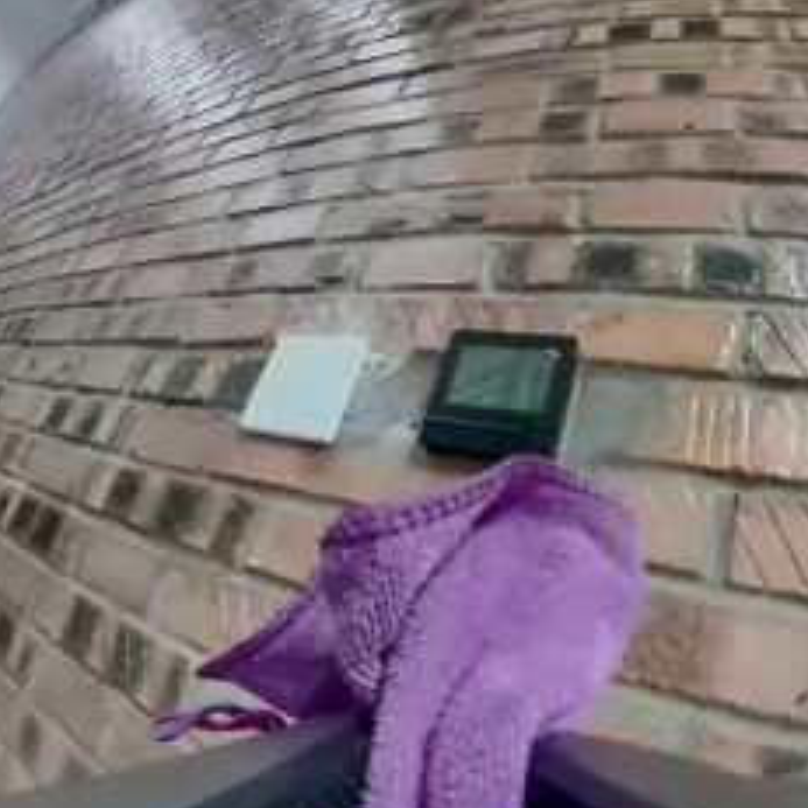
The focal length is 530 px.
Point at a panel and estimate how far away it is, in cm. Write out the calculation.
Pixel: (498, 393)
Opposite edges: (431, 390), (567, 402)
Apparent size = √((567 − 431)² + (402 − 390)²) = 137 px
Physical size ≈ 8.9 cm
Distance from the camera = focal length × physical size ÷ apparent size = 530 × 8.9 ÷ 137 = 34.4 cm
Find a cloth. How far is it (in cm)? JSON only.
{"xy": [445, 729], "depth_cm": 8.7}
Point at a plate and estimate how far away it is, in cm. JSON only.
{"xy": [306, 386], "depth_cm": 40.5}
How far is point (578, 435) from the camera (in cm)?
31.2
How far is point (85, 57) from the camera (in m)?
2.016
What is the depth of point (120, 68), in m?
1.403
